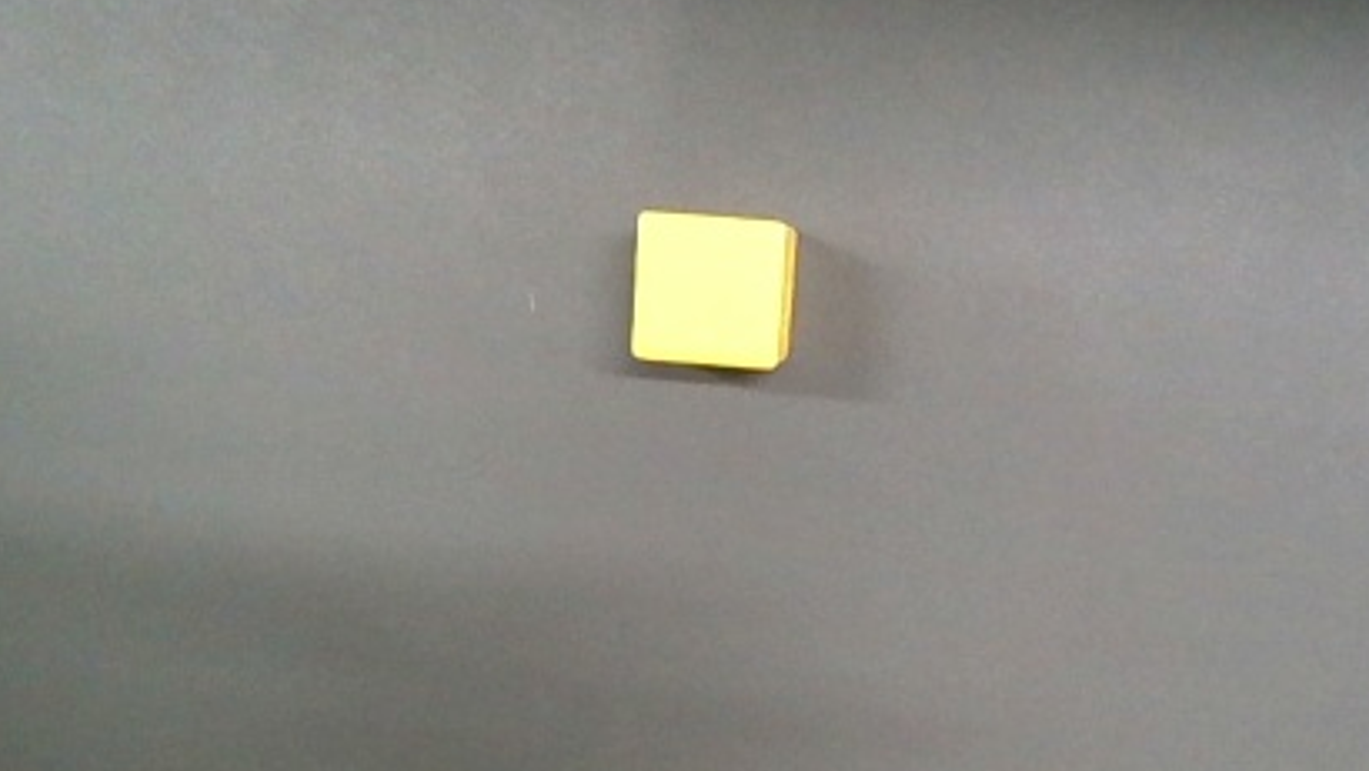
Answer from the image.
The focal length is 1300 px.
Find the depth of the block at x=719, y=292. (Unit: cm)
approximately 43.8 centimetres
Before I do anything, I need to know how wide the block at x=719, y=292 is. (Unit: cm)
approximately 5.6 centimetres
